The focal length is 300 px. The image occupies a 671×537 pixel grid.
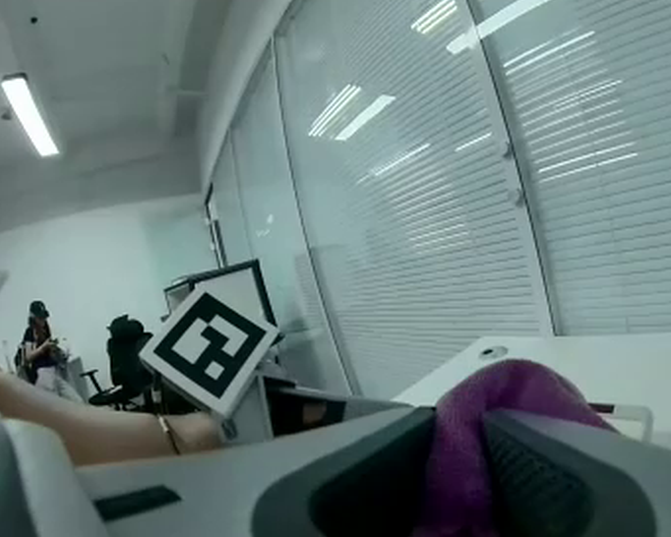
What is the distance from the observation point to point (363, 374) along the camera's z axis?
139.0cm

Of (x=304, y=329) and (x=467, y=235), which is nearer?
(x=467, y=235)

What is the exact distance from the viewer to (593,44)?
323 mm

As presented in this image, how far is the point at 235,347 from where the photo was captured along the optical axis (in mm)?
197

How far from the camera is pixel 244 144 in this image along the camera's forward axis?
220.3 centimetres

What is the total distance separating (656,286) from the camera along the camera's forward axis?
0.33 m

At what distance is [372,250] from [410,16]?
30.30 inches

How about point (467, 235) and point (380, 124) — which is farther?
point (380, 124)

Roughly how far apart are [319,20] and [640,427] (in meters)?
1.61

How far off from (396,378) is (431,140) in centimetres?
89.5

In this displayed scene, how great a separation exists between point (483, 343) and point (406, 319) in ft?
1.21

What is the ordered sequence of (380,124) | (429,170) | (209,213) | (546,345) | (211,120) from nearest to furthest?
(546,345) < (429,170) < (380,124) < (211,120) < (209,213)

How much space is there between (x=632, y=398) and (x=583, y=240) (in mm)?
333

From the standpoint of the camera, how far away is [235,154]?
8.211ft

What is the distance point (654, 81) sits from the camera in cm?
24.9

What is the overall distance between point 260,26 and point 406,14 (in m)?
1.37

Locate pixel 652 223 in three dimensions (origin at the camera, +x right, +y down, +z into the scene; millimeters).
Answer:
(537, -79, 314)

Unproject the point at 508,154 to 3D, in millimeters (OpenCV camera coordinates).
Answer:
(347, -247, 521)

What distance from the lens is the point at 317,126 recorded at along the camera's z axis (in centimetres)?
123.9

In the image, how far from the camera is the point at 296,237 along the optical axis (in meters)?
1.63

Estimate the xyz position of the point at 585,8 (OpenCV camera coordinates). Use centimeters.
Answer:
(42.0, -51.8, 31.0)

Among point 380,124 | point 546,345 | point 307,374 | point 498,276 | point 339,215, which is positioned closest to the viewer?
point 546,345

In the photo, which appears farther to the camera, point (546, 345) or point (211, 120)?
point (211, 120)
